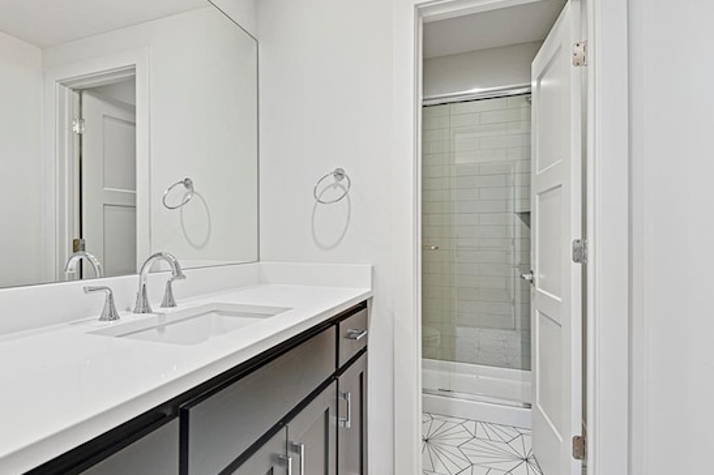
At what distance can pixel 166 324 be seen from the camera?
124 cm

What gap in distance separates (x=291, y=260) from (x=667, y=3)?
61.0 inches

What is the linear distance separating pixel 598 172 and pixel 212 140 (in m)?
1.47

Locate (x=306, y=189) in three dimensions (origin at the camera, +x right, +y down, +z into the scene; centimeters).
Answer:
(-23, -21, 190)

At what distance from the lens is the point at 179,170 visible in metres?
1.62

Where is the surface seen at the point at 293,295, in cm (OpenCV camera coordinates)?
(-24, 22, 160)

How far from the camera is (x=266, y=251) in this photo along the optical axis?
196 cm

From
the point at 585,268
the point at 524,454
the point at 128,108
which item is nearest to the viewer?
the point at 128,108

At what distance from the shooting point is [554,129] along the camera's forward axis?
6.18ft

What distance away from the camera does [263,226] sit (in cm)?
197

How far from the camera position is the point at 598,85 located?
152 cm

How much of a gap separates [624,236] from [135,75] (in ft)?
5.66

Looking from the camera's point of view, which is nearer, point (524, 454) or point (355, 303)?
point (355, 303)

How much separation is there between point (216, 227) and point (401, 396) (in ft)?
3.32

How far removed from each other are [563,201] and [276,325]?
4.28 ft

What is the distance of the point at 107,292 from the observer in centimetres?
114

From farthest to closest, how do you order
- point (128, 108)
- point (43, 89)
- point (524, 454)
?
1. point (524, 454)
2. point (128, 108)
3. point (43, 89)

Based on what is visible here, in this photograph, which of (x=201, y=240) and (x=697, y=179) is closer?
(x=697, y=179)

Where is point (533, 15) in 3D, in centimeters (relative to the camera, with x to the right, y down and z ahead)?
(96, -121, 243)

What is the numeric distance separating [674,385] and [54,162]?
6.05 feet

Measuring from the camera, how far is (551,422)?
1.92 meters

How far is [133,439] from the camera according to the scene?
606 mm

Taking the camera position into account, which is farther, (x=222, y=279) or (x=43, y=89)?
(x=222, y=279)
